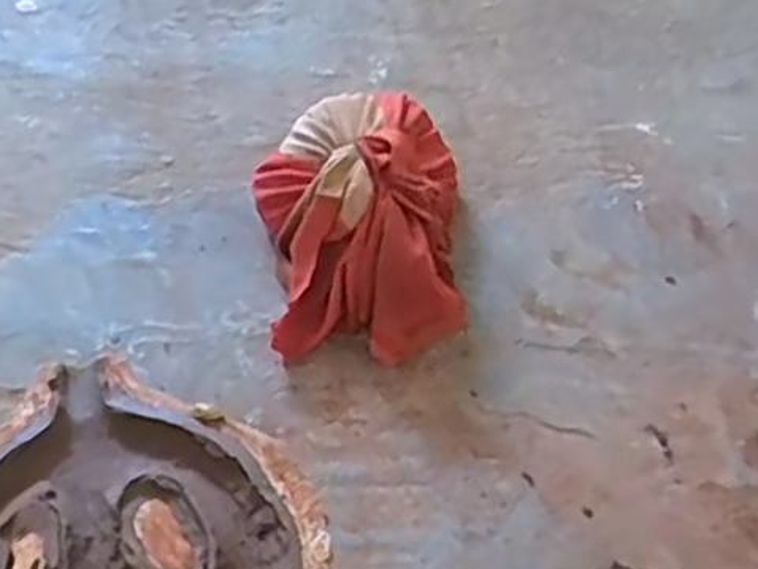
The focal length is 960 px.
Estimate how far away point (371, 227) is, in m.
0.74
